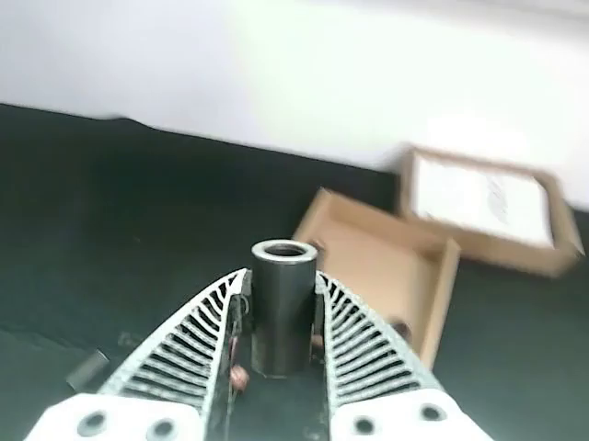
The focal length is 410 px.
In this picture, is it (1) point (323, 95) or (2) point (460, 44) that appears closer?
(2) point (460, 44)

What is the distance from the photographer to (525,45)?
0.404 metres

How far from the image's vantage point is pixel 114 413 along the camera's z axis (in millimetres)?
74

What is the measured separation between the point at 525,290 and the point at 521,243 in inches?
2.05

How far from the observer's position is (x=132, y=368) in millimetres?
89

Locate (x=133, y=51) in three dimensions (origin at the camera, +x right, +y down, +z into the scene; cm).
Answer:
(-20.4, -20.4, 50.2)

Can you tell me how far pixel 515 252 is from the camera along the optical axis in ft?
1.533

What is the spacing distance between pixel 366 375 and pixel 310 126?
476 millimetres

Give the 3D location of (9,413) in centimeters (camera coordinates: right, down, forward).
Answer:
(-25.5, 16.8, 35.6)

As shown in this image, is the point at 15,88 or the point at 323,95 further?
the point at 15,88

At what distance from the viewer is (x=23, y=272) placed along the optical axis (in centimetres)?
43.8

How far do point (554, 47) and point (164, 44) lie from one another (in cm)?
41.5

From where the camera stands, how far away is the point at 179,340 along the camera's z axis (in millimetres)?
103

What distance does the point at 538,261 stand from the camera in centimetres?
46.9

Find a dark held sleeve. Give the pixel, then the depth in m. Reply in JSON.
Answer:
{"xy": [281, 321], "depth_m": 0.125}

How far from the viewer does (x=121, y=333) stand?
405 mm

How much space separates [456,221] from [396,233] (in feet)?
0.218

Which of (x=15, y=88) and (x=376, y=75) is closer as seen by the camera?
(x=376, y=75)
